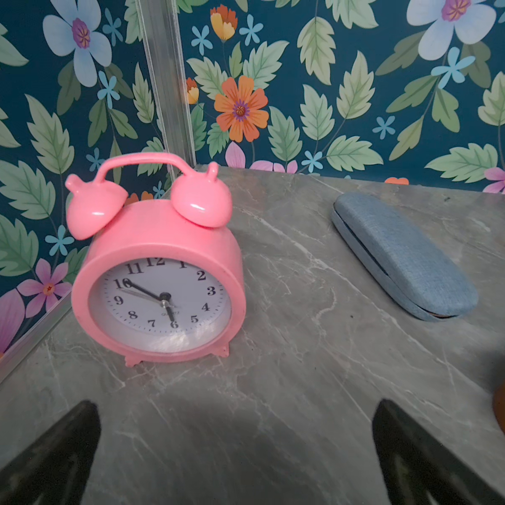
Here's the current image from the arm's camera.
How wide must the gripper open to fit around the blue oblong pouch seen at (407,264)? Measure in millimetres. 59 millimetres
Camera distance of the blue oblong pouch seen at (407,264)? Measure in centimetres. 23.0 centimetres
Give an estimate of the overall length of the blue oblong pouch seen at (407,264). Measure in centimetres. 15.4 centimetres
